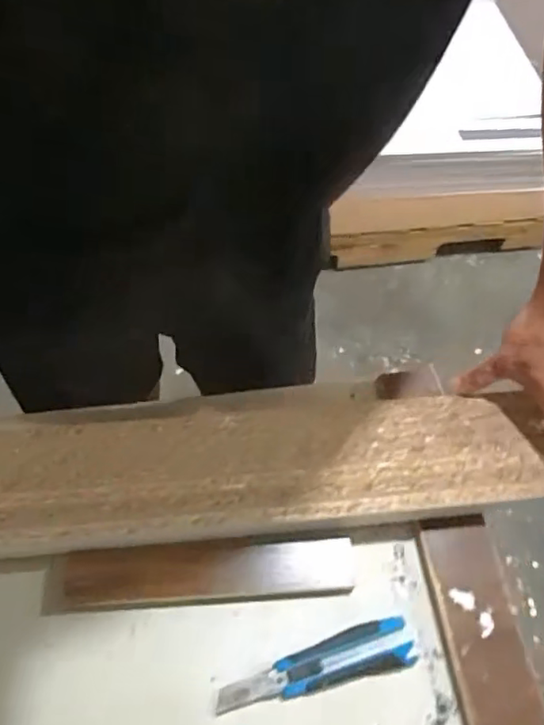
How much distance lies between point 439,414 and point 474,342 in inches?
48.79

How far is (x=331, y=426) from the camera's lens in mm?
584

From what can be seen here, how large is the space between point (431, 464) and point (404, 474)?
1.22 inches

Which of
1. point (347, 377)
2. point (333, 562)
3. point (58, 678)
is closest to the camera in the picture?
point (58, 678)

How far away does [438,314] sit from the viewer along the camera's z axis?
5.943 ft

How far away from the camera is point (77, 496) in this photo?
54.0cm

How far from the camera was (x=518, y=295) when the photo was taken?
5.759 ft

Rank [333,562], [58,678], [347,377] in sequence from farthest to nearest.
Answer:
1. [347,377]
2. [333,562]
3. [58,678]

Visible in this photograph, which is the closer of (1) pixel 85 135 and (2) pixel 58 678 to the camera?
(2) pixel 58 678

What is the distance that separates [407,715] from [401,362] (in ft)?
3.794

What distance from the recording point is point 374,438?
57.7cm

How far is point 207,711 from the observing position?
1.698ft

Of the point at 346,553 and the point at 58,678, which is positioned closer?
the point at 58,678

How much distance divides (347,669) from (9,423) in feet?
1.248

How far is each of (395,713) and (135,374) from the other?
0.534 meters

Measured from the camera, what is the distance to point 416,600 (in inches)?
22.20

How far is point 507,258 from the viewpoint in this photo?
179.7cm

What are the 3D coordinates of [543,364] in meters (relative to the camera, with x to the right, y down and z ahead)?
(0.253, 0.001, 0.537)

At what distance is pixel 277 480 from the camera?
21.85 inches

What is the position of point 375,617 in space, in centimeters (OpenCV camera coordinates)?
(9.6, 23.3, 55.0)

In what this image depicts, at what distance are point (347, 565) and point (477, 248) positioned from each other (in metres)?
1.329

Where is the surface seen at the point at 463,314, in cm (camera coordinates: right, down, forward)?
(59.9, -15.4, 179.3)
